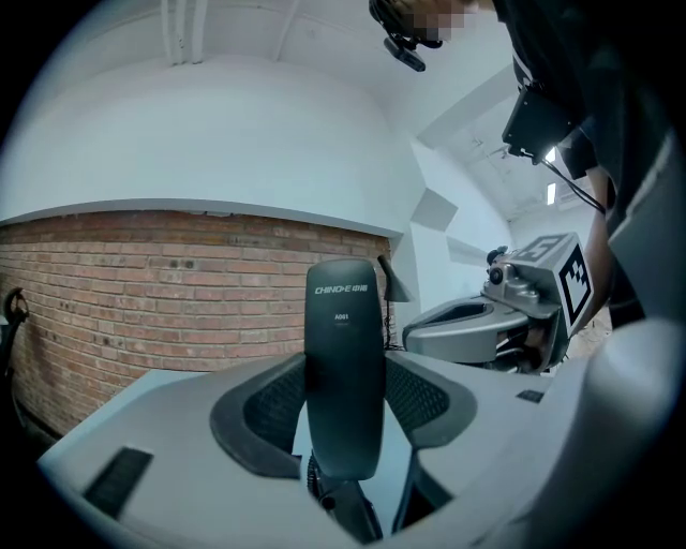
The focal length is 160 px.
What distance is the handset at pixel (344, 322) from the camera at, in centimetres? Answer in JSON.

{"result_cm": 9.3}

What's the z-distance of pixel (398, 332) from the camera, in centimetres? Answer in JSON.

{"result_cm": 94.2}

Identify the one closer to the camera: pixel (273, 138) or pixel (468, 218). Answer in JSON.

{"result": "pixel (273, 138)"}

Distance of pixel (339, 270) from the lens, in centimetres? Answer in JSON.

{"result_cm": 10.0}

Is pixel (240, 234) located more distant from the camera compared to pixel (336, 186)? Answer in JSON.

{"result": false}

